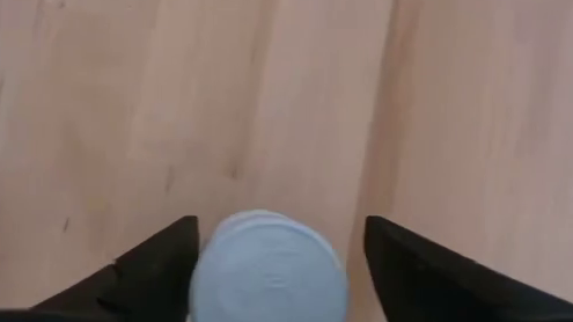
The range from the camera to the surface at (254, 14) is 15.5 cm.
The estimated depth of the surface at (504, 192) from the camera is 16.1 cm.
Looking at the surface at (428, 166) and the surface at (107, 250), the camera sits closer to the surface at (107, 250).
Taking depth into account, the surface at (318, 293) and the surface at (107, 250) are 9.5 cm apart.
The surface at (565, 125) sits 16.7 cm from the camera.
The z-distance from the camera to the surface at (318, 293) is 7.8 cm.
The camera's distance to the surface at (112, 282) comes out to 6.4 cm.
